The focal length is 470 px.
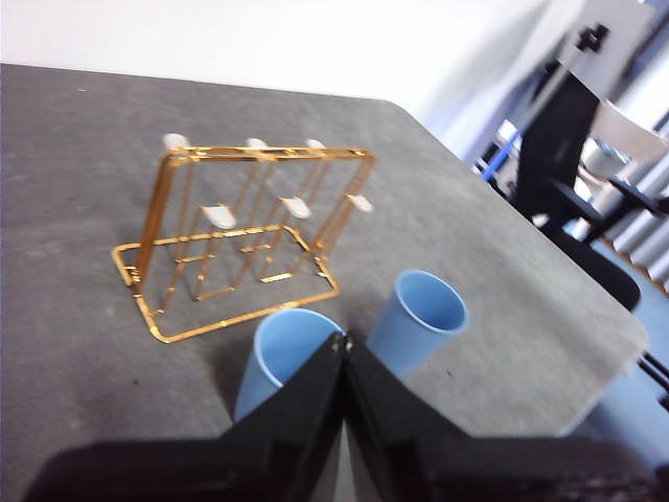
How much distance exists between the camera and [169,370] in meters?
0.424

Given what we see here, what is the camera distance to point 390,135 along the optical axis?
1.019 metres

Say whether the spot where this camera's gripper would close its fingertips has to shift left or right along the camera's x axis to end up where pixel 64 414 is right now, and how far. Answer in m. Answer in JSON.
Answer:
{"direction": "left", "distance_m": 0.211}

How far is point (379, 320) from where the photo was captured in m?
0.493

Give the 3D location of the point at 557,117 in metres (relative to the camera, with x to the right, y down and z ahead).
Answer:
(0.736, -0.459, 1.630)

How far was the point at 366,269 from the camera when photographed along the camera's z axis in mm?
649

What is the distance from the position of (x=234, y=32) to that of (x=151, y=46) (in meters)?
0.145

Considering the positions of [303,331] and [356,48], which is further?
[356,48]

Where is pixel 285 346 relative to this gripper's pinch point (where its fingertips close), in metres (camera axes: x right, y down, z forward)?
(-0.048, 0.054, 0.274)

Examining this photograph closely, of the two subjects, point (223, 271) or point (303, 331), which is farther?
point (223, 271)

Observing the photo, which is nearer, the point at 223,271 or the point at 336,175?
the point at 223,271

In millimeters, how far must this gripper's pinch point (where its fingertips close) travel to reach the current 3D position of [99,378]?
338

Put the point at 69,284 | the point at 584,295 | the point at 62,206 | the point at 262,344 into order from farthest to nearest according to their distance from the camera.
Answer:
the point at 584,295, the point at 62,206, the point at 69,284, the point at 262,344

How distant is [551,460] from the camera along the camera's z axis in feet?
0.177

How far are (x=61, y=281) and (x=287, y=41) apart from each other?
63.8cm

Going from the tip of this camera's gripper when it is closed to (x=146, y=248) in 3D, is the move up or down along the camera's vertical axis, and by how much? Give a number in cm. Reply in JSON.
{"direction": "up", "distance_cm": 3.0}

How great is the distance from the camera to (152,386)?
407 millimetres

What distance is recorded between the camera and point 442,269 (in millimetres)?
728

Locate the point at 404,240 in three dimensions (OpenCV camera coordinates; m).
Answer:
(0.097, -0.019, 0.742)

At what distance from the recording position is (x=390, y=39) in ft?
3.437

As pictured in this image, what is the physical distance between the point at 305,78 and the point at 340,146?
0.208 meters

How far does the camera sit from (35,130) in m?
0.570

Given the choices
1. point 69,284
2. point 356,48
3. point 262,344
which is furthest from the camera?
point 356,48

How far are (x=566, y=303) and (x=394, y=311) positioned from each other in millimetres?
481

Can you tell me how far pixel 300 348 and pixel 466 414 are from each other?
235 millimetres

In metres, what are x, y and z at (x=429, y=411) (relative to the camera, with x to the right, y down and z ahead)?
(0.016, 0.029, 0.087)

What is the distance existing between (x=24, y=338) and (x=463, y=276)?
568 mm
